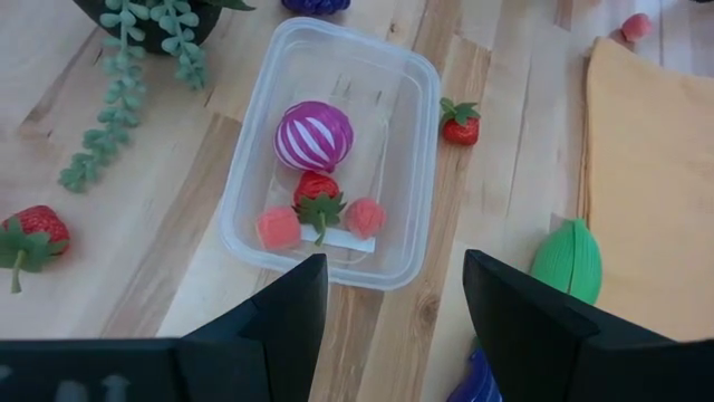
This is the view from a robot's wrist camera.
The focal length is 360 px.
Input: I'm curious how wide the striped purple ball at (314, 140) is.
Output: I'd estimate 4.8 centimetres.
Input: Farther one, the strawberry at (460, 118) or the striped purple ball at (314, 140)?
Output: The strawberry is more distant.
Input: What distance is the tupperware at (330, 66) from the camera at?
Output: About 30.6 centimetres from the camera.
